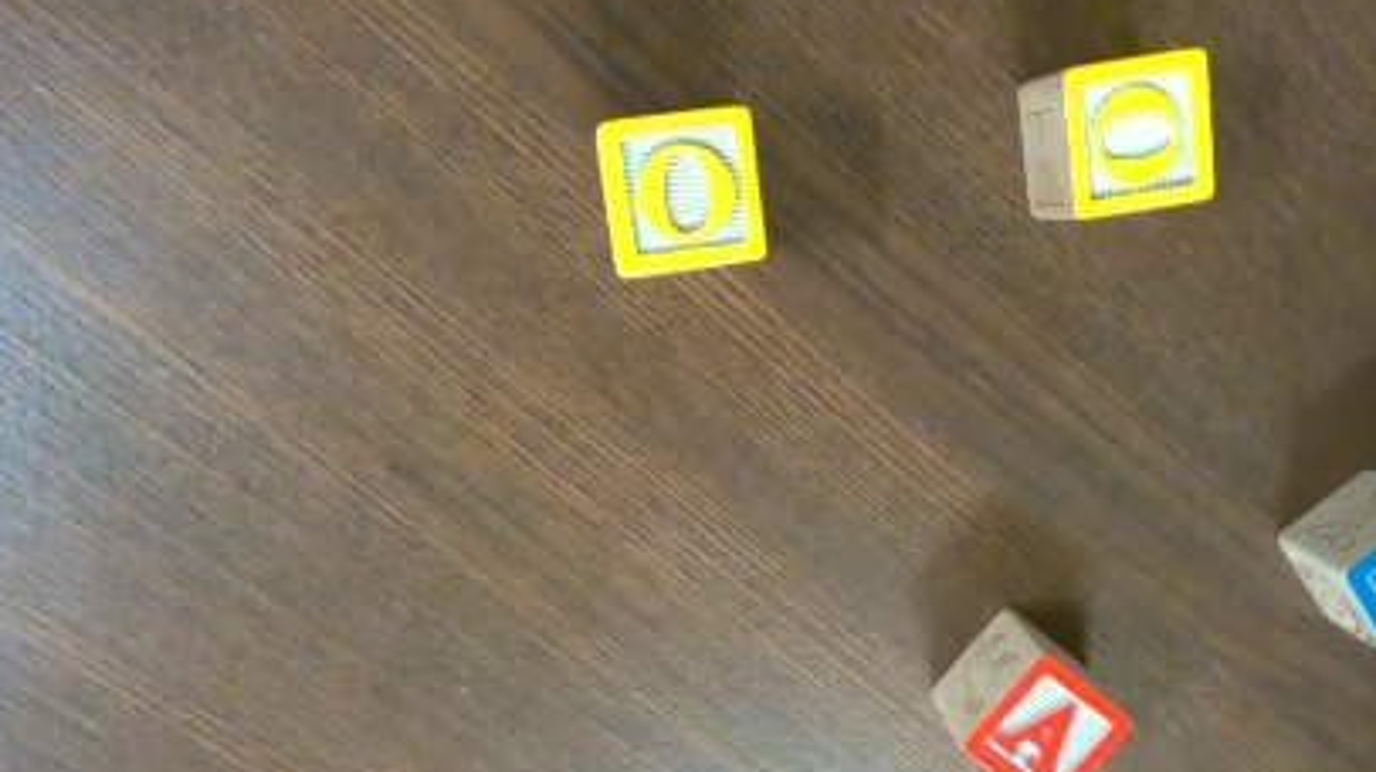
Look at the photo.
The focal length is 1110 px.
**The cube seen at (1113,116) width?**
roughly 39 millimetres

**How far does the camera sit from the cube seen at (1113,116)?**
roughly 221 millimetres

